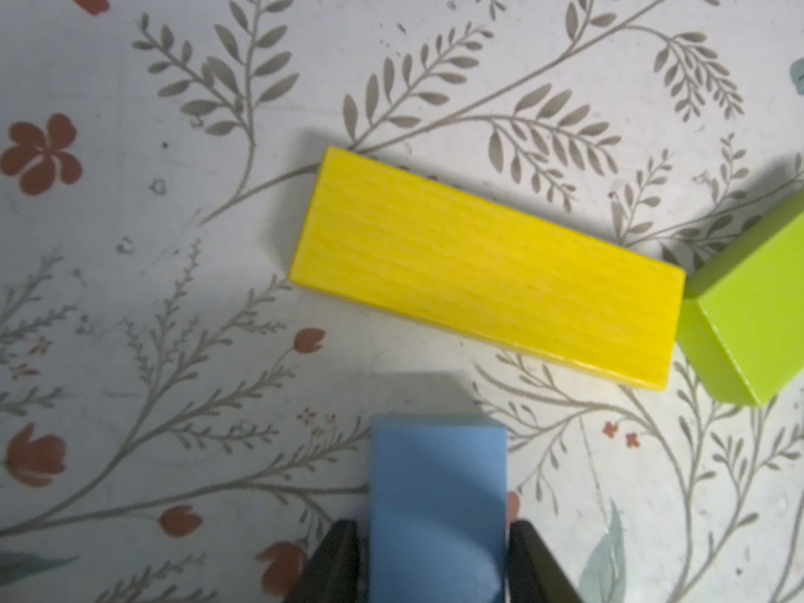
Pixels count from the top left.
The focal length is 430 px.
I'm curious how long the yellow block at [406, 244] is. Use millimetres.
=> 88 millimetres
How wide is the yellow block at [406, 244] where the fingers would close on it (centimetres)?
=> 2.8 centimetres
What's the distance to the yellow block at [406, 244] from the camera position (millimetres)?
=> 94 millimetres
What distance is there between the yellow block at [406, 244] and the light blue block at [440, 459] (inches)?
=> 1.7 inches
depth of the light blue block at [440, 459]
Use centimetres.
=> 8.9 centimetres
